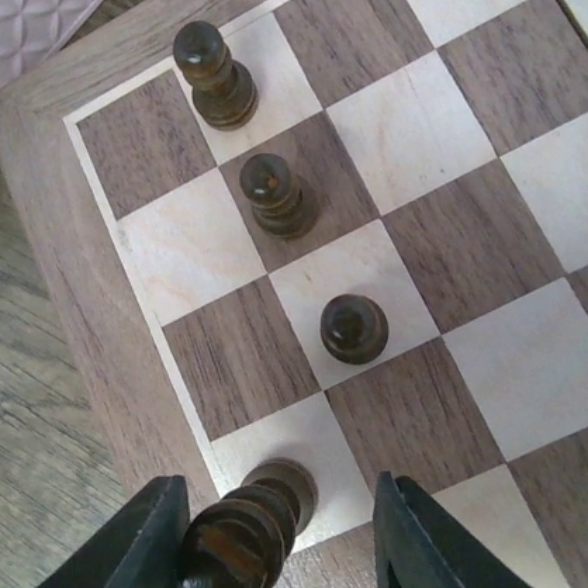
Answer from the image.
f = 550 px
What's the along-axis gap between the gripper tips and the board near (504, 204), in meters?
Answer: 0.051 m
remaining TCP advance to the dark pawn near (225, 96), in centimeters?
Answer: 6.4 cm
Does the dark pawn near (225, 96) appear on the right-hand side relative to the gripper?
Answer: No
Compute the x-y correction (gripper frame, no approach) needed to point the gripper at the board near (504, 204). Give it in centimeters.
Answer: 5.0 cm to the right and 4.1 cm up
